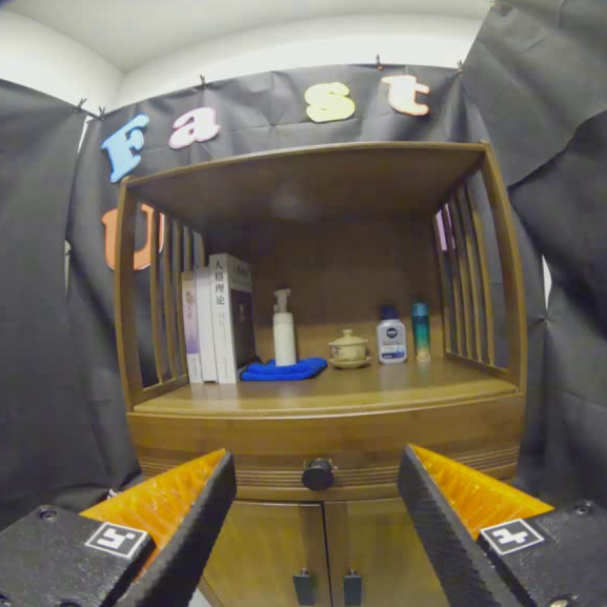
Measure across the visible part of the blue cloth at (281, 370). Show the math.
True span ~ 16.9 cm
Edge pixels: (241, 375), (325, 366)
Span in pixels = sqrt((325 - 241)**2 + (375 - 366)**2) = 84 px
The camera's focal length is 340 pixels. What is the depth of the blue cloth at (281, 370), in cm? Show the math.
Depth = focal length * true span / span in pixels = 340 * 16.9 / 84 = 68.4 cm
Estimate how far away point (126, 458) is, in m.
1.087
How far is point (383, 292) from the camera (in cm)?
74.2
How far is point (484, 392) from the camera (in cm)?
40.6
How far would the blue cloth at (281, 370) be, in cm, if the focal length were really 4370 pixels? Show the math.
Depth = focal length * true span / span in pixels = 4370 * 16.9 / 84 = 879.2 cm
